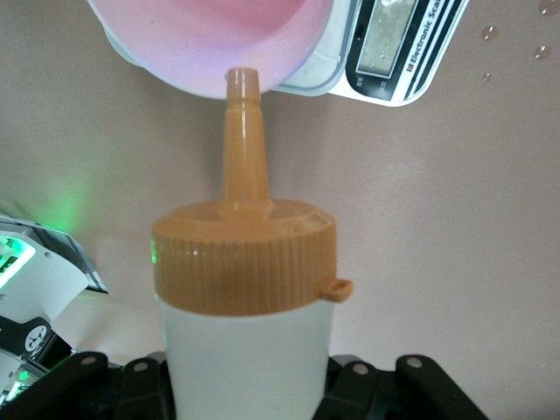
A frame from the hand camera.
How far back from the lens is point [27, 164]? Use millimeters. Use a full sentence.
Seen from the camera, point [27, 164] lies at a depth of 388 mm.
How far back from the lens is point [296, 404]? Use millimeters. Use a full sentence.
Seen from the camera, point [296, 404] lies at a depth of 89 mm.
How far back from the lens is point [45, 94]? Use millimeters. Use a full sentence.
Seen from the camera, point [45, 94] lies at a depth of 303 mm.
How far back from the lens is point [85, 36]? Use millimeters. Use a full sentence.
Seen from the camera, point [85, 36] lies at a depth of 253 mm.
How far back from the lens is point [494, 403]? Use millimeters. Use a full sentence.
Seen from the camera, point [494, 403] lies at a depth of 619 mm.
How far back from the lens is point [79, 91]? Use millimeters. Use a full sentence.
Seen from the camera, point [79, 91] lies at a depth of 293 mm.
